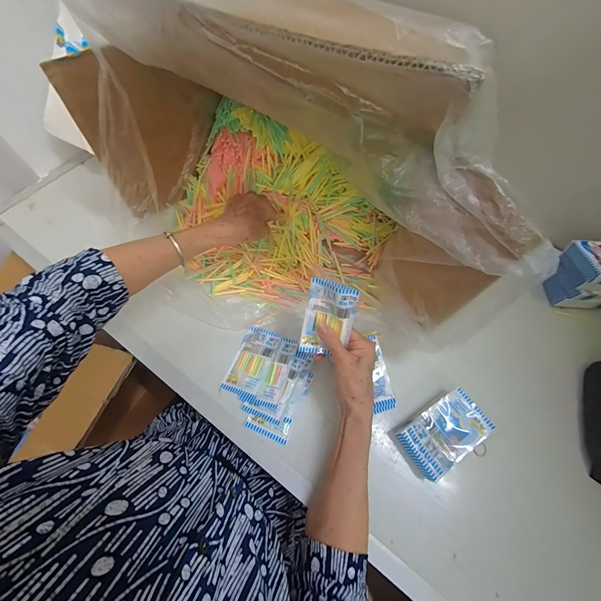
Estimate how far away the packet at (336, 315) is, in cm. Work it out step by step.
Opposite edges: (336, 282), (323, 355)
Real span ≈ 9.6 cm
Span in pixels = √((336 - 323)² + (355 - 282)²) = 74 px
Focal length ≈ 290 px
Distance from the camera = focal length × real span / span in pixels = 290 × 9.6 / 74 = 37.6 cm
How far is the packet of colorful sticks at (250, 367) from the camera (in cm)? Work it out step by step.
Opposite edges: (267, 329), (236, 394)
Real span ≈ 11.0 cm
Span in pixels = √((267 - 236)² + (394 - 329)²) = 72 px
Distance from the camera = focal length × real span / span in pixels = 290 × 11.0 / 72 = 44.3 cm
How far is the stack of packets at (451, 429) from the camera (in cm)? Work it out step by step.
Opposite edges: (410, 460), (476, 405)
Real span ≈ 12.0 cm
Span in pixels = √((476 - 410)² + (460 - 405)²) = 86 px
Distance from the camera = focal length × real span / span in pixels = 290 × 12.0 / 86 = 40.5 cm
